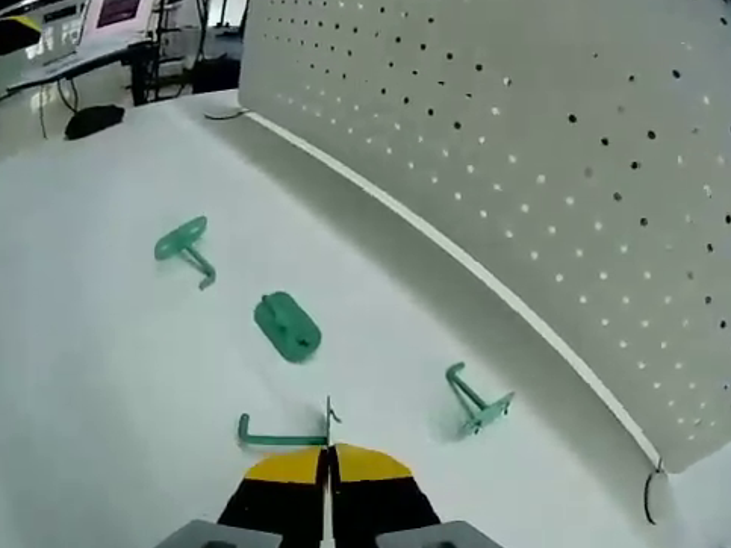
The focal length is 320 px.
Input: For the tall white pegboard at <566, 120> and the white table at <96, 423>, which is farther from the camera?
Output: The tall white pegboard.
Input: Tell me the distance between the camera and the rounded green mounting plate at <288, 327>. (Unit: centimetres)
Output: 16.7 centimeters.
Input: I want to know how far pixel <392, 404> is from the camera. (Unit: centimetres)
Output: 16.0 centimeters.
Input: What is the range offset of pixel <141, 164> behind pixel <530, 261> (centimetres)?
Output: 4.0 centimeters.
Input: What is the distance between the camera and pixel <103, 367> (centimetres)?
Output: 12.2 centimeters.
